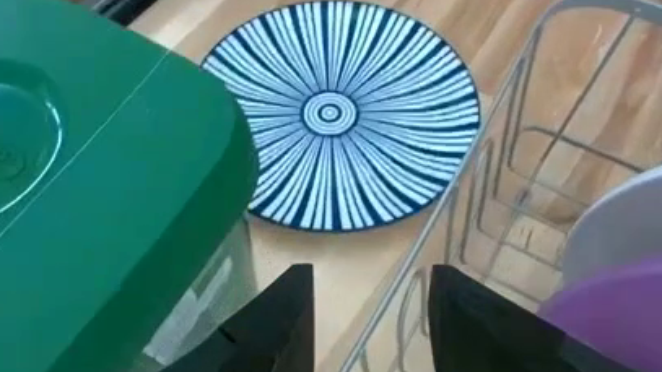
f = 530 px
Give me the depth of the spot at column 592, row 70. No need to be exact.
45 cm from the camera.
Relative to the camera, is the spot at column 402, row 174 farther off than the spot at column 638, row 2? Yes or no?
Yes.
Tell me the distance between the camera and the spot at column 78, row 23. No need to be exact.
20 cm from the camera.
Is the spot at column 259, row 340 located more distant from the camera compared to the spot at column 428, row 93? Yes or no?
No.
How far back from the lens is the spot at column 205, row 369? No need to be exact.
6 cm from the camera.
